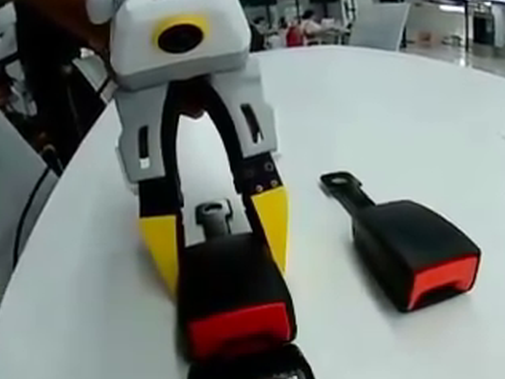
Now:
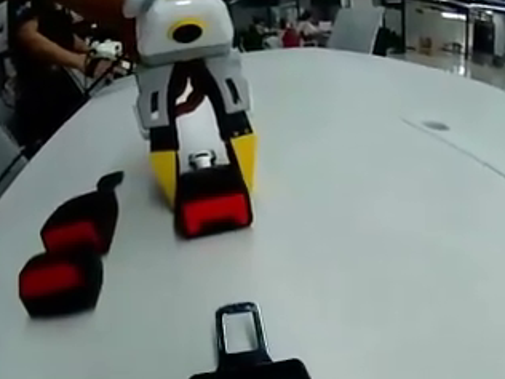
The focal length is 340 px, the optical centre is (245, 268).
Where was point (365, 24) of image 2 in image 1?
[387, 21]
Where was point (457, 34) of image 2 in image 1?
[456, 26]
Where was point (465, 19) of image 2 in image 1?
[464, 12]
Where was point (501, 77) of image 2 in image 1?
[504, 68]
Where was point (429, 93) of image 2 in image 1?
[493, 101]
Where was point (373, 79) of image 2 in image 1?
[430, 82]
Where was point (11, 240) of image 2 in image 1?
[83, 303]
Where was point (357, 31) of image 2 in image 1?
[379, 28]
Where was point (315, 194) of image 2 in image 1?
[494, 237]
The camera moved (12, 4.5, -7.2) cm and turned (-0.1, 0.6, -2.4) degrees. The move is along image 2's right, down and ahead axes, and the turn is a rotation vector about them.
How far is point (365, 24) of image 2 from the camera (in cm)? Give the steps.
In image 1: (387, 21)
Lens distortion: too large to triangulate
Depth ~ 119.4 cm
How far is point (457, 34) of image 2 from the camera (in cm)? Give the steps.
In image 1: (456, 26)
Lens distortion: too large to triangulate
Depth ~ 374.5 cm
